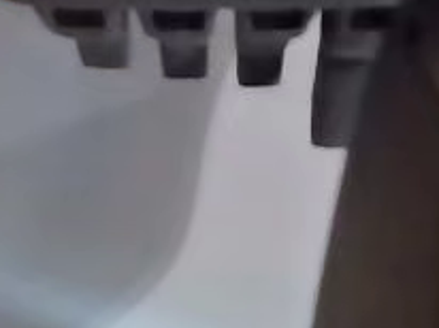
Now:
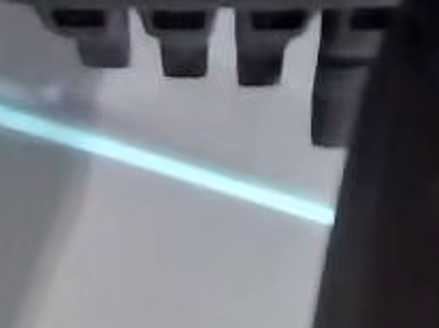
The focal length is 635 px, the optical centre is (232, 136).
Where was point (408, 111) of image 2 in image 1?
on the gripper
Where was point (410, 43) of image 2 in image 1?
on the gripper
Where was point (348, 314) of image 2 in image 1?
on the gripper
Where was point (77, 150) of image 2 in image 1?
out of view
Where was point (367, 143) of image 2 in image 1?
on the gripper
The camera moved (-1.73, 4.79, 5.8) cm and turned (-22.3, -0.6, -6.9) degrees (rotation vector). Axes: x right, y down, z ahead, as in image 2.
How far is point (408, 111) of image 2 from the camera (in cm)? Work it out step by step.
Same point in image 1: it moves with the camera, so can't triangulate
Depth ≈ 5.6 cm
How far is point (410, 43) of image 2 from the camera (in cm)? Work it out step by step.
Same point in image 1: it moves with the camera, so can't triangulate
Depth ≈ 5.7 cm
